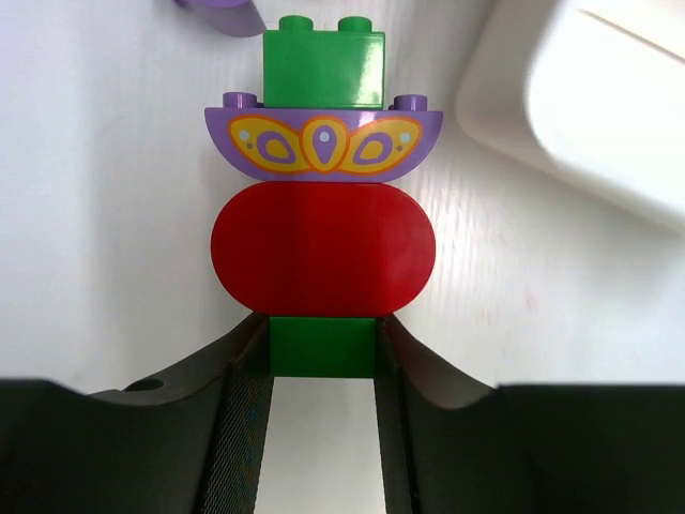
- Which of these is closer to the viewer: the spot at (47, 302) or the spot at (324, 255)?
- The spot at (324, 255)
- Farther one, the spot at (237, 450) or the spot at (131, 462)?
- The spot at (237, 450)
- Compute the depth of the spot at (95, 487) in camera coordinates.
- 4.6 cm
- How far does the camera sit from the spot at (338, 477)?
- 20.6 cm
